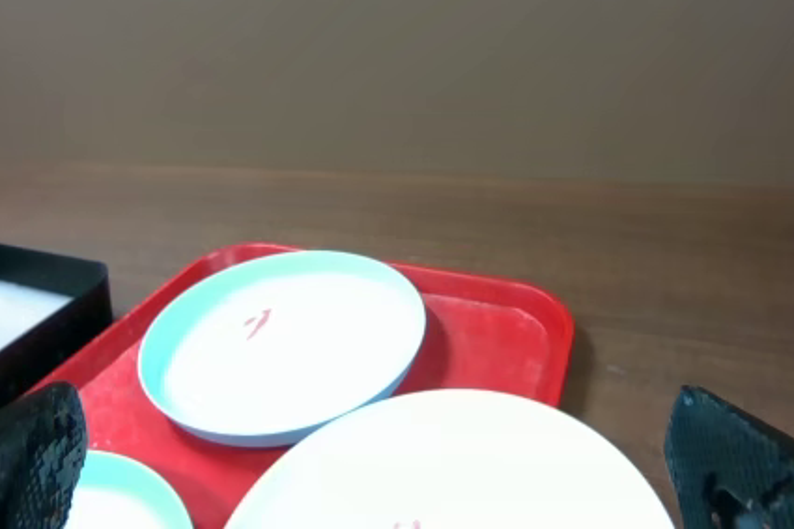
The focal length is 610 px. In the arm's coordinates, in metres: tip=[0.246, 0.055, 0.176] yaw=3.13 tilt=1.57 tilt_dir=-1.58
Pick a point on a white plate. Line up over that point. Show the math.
White plate: pixel (475, 464)
Where the gripper would land: below the image
Offset right in the image ≈ 0.031 m
Offset up in the image ≈ 0.134 m
Image right, in the arm's axes = (cos(yaw), sin(yaw)) = (cos(3.13), sin(3.13)) = (-1.000, 0.012)
Image up, in the arm's axes = (-sin(yaw), cos(yaw)) = (-0.012, -1.000)
Move = offset right × image right + offset up × image up = 0.031 × (-1.000, 0.012) + 0.134 × (-0.012, -1.000) = (-0.033, -0.134) m
Target = tip + move = (0.246, 0.055) + (-0.033, -0.134) = (0.213, -0.079) m
Distance to move = √((-0.033)² + (-0.134)²) = 0.138 m
Lined up before moving (within 0.02 m)? 0.138 ≥ 0.02, so no
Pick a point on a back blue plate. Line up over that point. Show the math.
Back blue plate: pixel (281, 344)
Where the gripper would land: below the image
Offset right in the image ≈ -0.081 m
Offset up in the image ≈ 0.253 m
Image right, in the arm's axes = (cos(yaw), sin(yaw)) = (cos(3.13), sin(3.13)) = (-1.000, 0.012)
Image up, in the arm's axes = (-sin(yaw), cos(yaw)) = (-0.012, -1.000)
Move = offset right × image right + offset up × image up = -0.081 × (-1.000, 0.012) + 0.253 × (-0.012, -1.000) = (0.078, -0.254) m
Target = tip + move = (0.246, 0.055) + (0.078, -0.254) = (0.324, -0.199) m
Distance to move = √(0.078² + (-0.254)²) = 0.266 m
Lined up before moving (within 0.02 m)? 0.266 ≥ 0.02, so no
